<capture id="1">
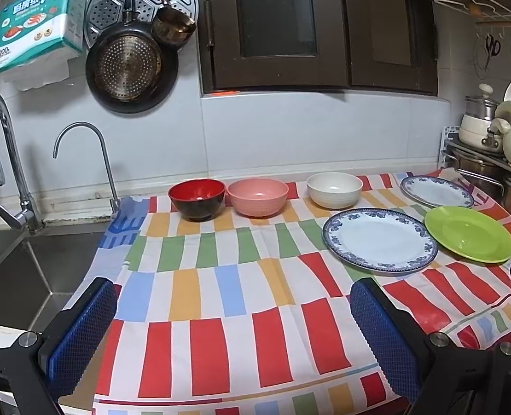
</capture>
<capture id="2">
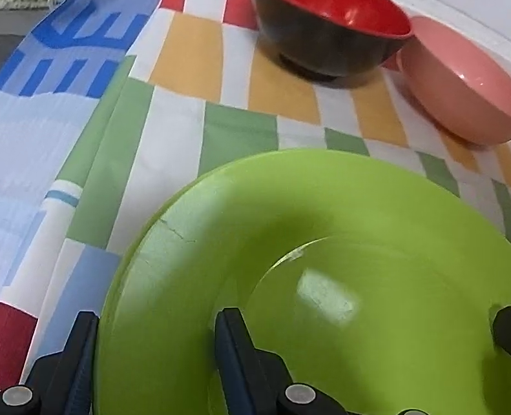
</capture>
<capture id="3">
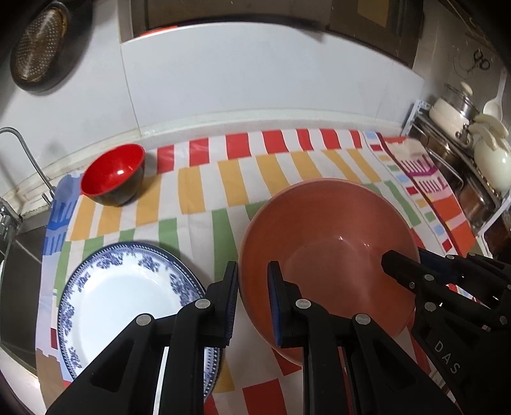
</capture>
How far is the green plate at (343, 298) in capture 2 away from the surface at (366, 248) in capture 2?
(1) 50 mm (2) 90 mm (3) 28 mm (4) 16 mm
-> (3)
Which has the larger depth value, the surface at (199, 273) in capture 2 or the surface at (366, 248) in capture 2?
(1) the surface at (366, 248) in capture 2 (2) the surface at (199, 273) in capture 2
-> (1)
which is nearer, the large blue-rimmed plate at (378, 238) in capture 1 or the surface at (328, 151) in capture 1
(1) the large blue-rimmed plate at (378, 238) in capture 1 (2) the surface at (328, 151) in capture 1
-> (1)
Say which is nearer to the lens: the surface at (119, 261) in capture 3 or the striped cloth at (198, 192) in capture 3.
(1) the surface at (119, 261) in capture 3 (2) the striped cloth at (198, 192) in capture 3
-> (1)
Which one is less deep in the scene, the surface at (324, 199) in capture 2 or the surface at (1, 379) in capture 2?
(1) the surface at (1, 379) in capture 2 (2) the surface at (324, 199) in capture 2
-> (1)
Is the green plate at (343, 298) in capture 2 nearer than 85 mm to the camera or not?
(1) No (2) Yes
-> (1)
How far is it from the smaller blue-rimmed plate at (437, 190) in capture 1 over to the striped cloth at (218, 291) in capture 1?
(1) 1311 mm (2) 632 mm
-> (2)
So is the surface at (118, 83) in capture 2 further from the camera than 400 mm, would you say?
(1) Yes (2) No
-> (2)
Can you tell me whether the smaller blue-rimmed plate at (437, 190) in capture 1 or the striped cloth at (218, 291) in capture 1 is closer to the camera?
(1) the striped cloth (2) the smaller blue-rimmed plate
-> (1)
